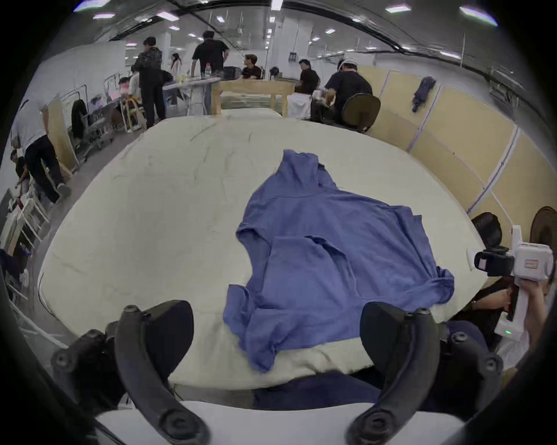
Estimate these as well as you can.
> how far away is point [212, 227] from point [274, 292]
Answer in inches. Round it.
roughly 7 inches
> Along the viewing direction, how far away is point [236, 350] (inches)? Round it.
roughly 7 inches
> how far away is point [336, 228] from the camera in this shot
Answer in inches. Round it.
roughly 13 inches
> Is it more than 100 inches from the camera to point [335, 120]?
no
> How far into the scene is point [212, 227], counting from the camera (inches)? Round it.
roughly 12 inches
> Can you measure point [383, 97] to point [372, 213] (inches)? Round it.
roughly 99 inches
